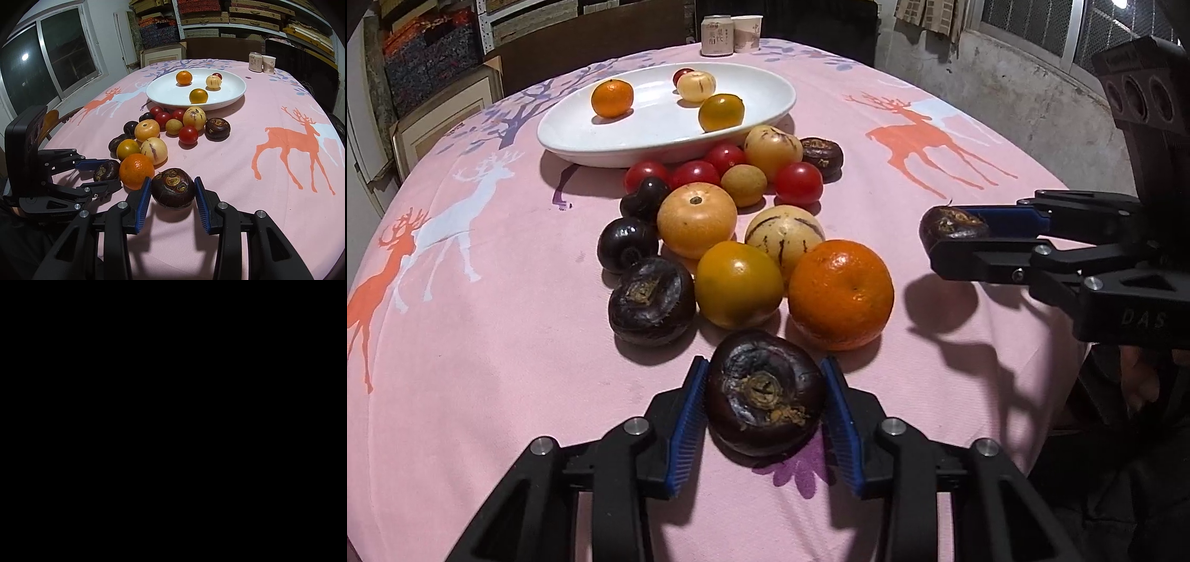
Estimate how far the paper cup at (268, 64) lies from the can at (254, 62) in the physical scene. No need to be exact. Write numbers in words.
Seven centimetres

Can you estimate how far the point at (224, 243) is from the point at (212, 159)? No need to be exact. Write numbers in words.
Fourteen centimetres

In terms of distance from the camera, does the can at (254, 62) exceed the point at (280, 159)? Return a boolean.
True

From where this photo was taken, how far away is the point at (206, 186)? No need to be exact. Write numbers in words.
Fifteen centimetres

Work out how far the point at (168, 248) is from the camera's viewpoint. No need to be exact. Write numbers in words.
Ten centimetres

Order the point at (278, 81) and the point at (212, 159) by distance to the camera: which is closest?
The point at (212, 159)

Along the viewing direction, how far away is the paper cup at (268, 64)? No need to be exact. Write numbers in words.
Thirty-eight centimetres

